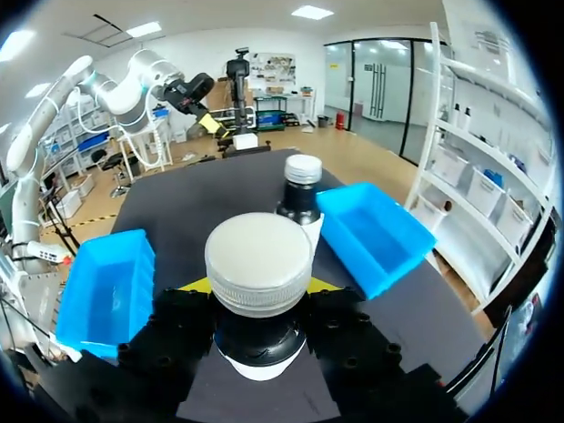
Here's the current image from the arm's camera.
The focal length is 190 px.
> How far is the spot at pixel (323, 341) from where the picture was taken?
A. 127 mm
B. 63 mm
B. 63 mm
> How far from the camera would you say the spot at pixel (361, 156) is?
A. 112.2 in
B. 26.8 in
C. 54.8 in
A. 112.2 in
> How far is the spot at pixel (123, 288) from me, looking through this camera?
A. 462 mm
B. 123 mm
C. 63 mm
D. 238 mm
D. 238 mm
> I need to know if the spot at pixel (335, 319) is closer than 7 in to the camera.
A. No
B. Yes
B. Yes
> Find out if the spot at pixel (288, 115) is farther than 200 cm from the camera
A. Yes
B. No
A. Yes
